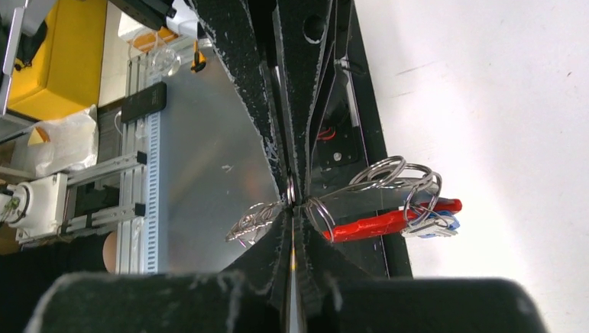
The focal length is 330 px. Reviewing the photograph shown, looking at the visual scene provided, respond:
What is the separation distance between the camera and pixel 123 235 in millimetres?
752

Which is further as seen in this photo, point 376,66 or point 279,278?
point 376,66

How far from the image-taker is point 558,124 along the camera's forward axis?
1.515ft

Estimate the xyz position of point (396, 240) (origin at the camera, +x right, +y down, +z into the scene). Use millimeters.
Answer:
(158, 114, 506)

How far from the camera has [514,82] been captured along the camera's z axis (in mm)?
499

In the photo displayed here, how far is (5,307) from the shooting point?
77.0 cm

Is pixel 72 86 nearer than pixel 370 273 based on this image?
No

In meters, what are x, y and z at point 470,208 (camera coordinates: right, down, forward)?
(0.258, 0.061, 0.477)

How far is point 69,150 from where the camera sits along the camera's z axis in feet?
7.308

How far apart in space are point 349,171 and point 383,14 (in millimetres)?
311

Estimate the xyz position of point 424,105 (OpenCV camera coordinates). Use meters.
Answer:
(0.215, -0.100, 0.545)

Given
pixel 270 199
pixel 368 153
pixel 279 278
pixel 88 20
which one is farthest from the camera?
pixel 88 20

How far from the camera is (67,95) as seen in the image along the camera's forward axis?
2.057 m

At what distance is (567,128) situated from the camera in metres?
0.455

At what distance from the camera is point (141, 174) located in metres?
0.775

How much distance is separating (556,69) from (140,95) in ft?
2.792

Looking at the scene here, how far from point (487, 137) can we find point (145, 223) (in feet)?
2.259

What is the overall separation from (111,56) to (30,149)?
935 mm

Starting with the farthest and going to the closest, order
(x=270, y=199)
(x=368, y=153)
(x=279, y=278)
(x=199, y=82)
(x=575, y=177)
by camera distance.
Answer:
(x=199, y=82) → (x=270, y=199) → (x=368, y=153) → (x=575, y=177) → (x=279, y=278)

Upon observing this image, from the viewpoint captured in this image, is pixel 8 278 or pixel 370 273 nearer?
pixel 370 273

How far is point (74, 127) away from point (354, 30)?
90.44 inches

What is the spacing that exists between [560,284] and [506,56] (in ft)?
1.109

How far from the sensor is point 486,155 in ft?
1.602
